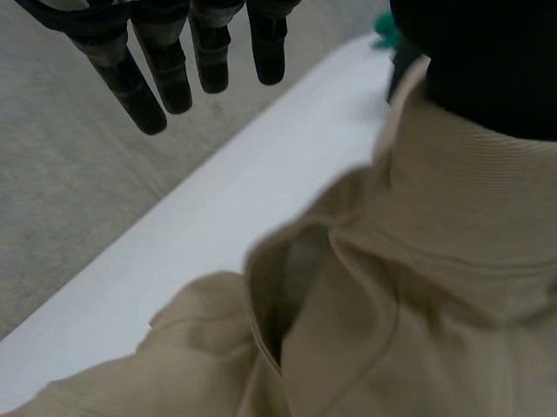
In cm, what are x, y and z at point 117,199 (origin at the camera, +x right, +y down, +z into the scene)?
(-29.9, -2.2, 62.8)

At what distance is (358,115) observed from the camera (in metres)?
0.534

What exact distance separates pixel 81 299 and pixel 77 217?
15.4 centimetres

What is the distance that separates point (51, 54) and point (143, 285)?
40.2cm

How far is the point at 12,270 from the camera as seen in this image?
0.543 m

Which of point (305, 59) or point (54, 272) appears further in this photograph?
point (305, 59)

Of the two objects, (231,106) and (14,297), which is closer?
(14,297)

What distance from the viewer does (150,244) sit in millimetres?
541

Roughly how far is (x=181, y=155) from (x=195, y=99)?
0.118 meters

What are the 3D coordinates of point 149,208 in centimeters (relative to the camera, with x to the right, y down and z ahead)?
(-25.4, -0.5, 66.6)

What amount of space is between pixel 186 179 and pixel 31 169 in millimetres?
259

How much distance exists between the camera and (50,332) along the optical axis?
1.580 ft

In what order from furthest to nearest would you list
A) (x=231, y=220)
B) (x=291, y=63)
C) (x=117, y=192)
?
(x=291, y=63), (x=117, y=192), (x=231, y=220)

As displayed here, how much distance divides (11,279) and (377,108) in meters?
0.638

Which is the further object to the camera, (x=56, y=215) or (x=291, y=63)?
(x=291, y=63)

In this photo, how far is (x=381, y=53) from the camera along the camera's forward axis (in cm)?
68.8

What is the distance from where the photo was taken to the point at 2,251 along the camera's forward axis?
1.742 feet

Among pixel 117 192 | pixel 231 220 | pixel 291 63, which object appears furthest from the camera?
pixel 291 63

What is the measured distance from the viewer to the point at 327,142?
20.13 inches

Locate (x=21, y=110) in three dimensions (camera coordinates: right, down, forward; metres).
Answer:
(-0.399, -0.156, 0.524)

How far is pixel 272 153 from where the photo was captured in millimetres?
581

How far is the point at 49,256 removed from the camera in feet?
1.875

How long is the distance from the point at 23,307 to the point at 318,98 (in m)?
0.641
